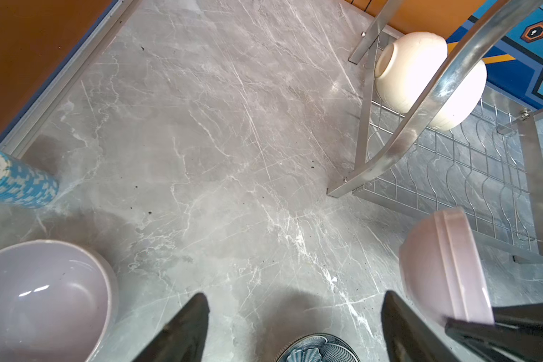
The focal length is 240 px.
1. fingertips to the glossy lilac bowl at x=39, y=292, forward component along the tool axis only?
I'd say 0.097 metres.
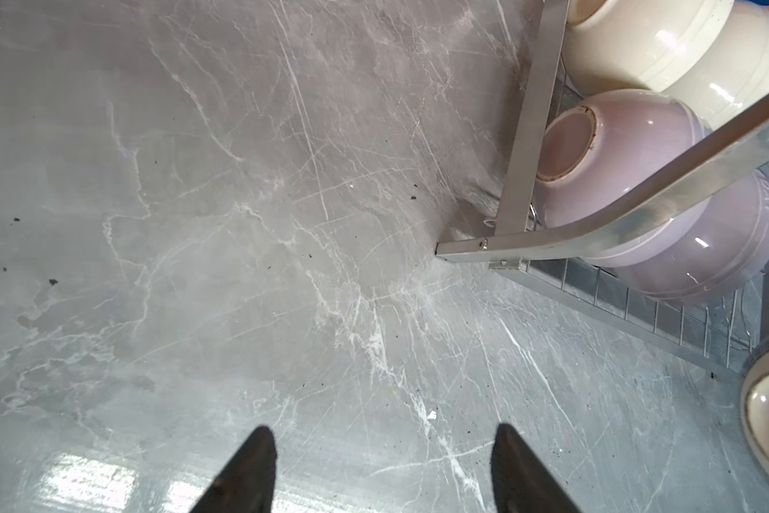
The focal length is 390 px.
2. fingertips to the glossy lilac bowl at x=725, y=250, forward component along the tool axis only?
I'd say 0.147 metres.
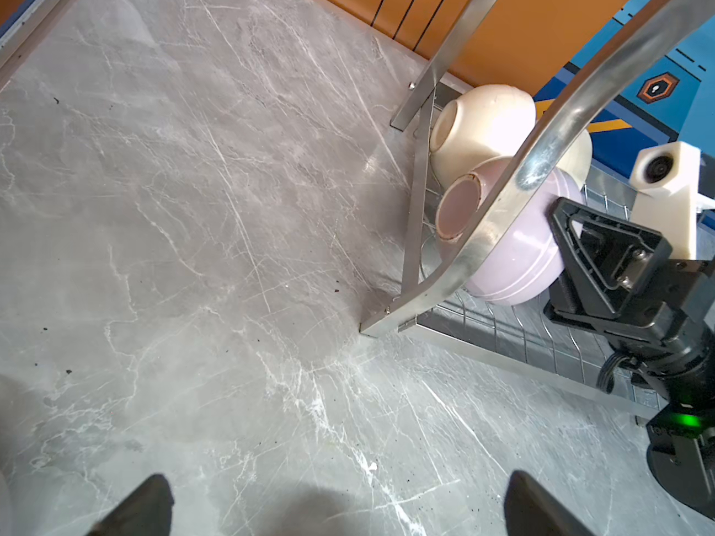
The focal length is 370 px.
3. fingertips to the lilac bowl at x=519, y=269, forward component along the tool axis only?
I'd say 0.178 metres.
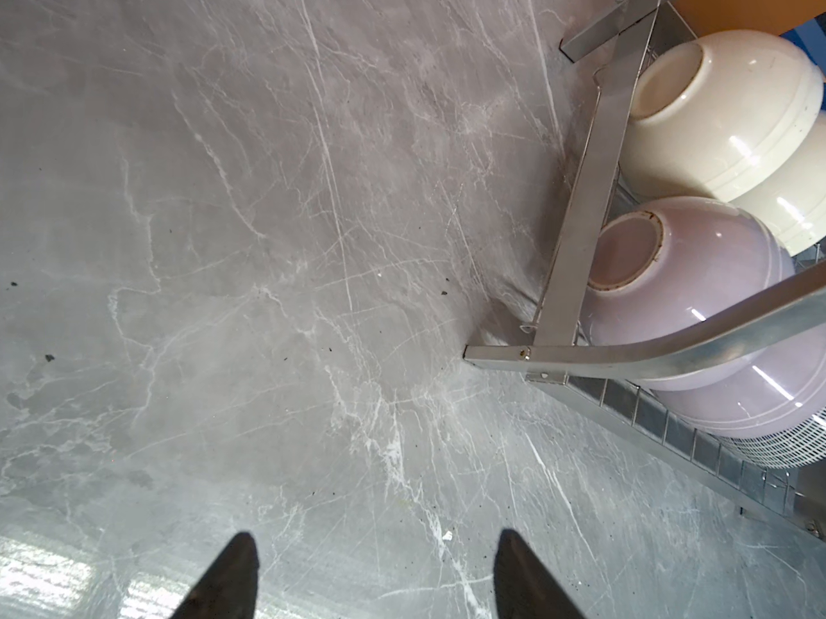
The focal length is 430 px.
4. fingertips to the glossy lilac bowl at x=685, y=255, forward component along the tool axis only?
I'd say 0.150 metres.
